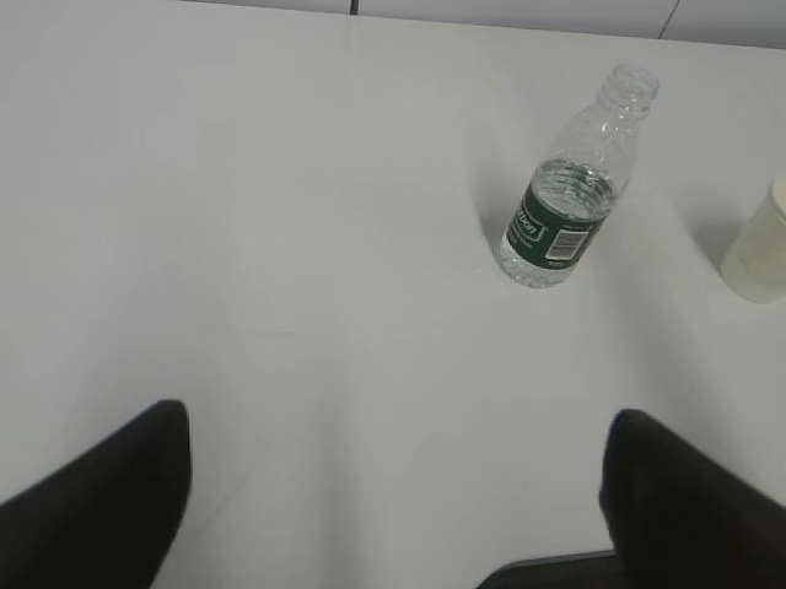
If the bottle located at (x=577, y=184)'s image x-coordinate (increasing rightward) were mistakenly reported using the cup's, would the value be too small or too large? too large
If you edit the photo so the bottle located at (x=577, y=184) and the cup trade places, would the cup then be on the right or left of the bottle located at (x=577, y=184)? left
